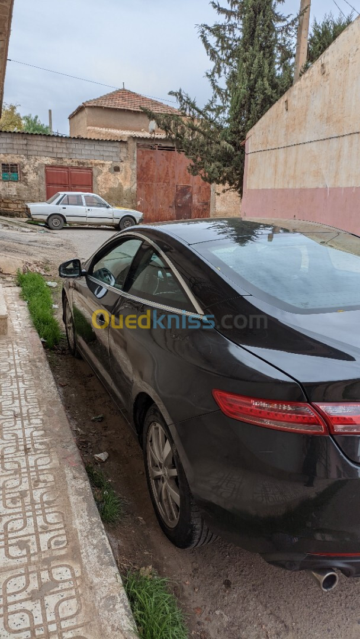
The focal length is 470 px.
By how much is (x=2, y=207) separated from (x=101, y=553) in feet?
71.4

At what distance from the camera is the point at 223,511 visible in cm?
182

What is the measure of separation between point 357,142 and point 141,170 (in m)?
15.5

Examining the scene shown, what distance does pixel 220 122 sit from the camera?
1812cm

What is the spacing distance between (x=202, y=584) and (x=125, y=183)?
74.2 feet

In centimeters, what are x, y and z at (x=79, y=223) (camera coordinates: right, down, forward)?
(-403, -382, 1859)

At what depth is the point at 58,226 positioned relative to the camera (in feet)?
59.2

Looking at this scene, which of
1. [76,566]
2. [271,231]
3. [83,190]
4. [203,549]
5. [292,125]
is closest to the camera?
[76,566]

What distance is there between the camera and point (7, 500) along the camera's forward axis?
248 centimetres

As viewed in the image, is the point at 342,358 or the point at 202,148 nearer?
the point at 342,358

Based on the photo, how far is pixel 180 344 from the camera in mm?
2145

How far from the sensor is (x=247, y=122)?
17.2 m

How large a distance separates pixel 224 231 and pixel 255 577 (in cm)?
188

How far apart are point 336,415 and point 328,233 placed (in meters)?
1.75

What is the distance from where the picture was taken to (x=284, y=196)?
40.1ft

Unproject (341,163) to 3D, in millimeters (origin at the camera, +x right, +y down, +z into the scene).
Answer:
(3417, -3305, 9820)

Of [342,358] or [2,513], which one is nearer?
[342,358]

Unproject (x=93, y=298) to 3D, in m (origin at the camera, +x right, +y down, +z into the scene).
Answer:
(-0.67, -0.16, 3.64)

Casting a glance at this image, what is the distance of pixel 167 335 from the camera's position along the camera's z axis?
7.50 feet

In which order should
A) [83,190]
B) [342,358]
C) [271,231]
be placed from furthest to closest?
1. [83,190]
2. [271,231]
3. [342,358]

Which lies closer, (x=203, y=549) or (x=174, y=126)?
(x=203, y=549)

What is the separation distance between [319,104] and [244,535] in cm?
1080

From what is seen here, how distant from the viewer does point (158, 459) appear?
2.39 m
